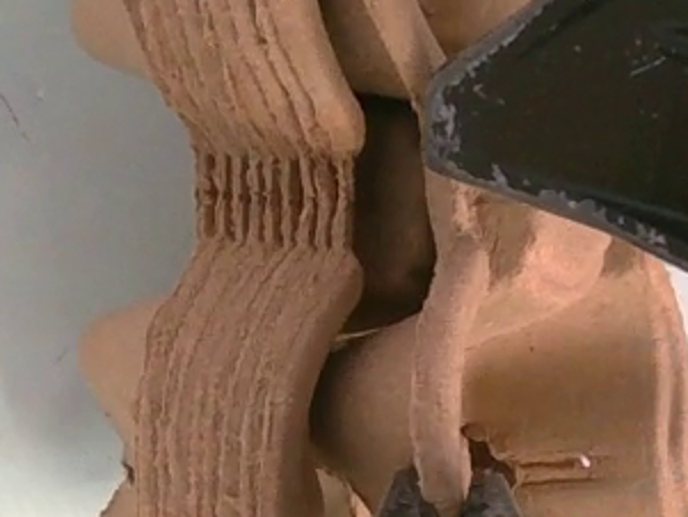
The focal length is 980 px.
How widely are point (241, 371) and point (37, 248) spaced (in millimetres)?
100

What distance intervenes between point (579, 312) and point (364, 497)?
0.062 m

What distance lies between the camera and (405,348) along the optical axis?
13.8 cm

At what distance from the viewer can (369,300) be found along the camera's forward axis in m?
0.150

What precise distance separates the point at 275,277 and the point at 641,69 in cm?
6.5

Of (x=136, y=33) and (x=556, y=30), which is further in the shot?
(x=136, y=33)

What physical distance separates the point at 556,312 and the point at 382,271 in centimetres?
4.6

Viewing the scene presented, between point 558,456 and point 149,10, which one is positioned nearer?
point 149,10

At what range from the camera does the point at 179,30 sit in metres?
0.155

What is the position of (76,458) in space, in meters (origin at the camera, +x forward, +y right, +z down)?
(0.233, -0.061, 0.047)

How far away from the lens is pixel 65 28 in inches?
9.16

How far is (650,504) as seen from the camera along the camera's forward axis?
0.187 meters

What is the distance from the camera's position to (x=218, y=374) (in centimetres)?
14.8

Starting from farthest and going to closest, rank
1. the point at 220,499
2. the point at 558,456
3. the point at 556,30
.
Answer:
the point at 558,456 > the point at 220,499 > the point at 556,30

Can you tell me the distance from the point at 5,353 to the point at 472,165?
5.55 inches

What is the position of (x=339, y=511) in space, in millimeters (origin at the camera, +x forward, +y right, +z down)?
(152, -1, 40)

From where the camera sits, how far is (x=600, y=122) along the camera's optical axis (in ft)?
0.367

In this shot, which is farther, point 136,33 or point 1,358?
point 1,358

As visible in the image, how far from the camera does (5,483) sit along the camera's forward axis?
226 mm

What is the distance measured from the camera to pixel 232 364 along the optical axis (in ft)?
0.484

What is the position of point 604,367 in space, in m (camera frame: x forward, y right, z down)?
(0.187, 0.051, 0.021)

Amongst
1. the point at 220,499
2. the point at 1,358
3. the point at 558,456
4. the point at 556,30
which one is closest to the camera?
the point at 556,30

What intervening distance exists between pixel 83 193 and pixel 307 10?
109 mm
